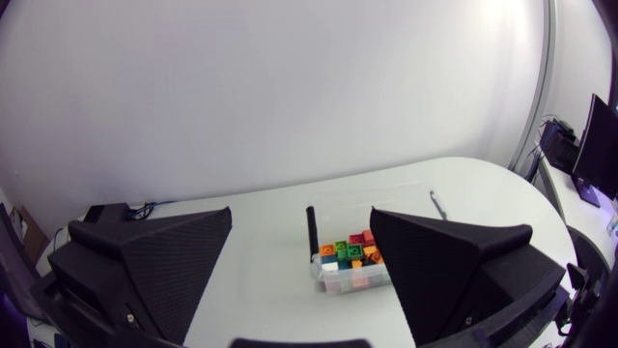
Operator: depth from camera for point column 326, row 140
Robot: It's roughly 678 millimetres from the lens.
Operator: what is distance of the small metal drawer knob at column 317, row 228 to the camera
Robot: I can't see the small metal drawer knob here.
